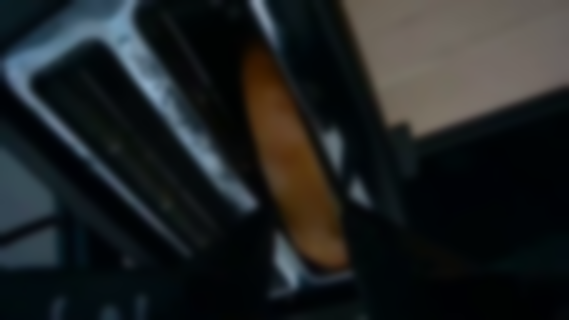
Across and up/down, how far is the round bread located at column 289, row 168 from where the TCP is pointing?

left: 0.9 cm, up: 1.9 cm

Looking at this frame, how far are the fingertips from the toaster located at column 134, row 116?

approx. 7.5 cm

